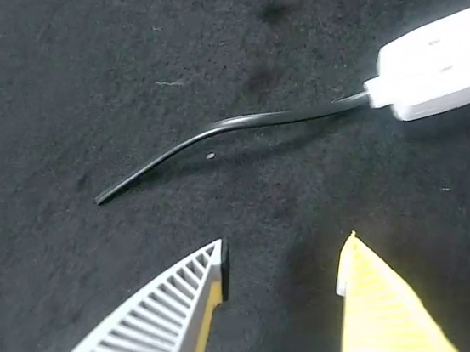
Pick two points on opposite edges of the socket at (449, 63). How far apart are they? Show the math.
Real span ≈ 3.4 cm
Edges: (434, 21), (464, 105)
Apparent span = √((464 − 434)² + (105 − 21)²) = 89 px
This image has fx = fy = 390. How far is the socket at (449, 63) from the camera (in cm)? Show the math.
Distance from the camera = focal length × real span / apparent span = 390 × 3.4 / 89 = 14.9 cm
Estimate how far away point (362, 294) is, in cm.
10.7
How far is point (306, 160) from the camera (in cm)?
16.6
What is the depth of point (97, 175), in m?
0.19
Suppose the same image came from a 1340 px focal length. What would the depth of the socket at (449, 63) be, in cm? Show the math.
Distance from the camera = focal length × real span / apparent span = 1340 × 3.4 / 89 = 51.2 cm
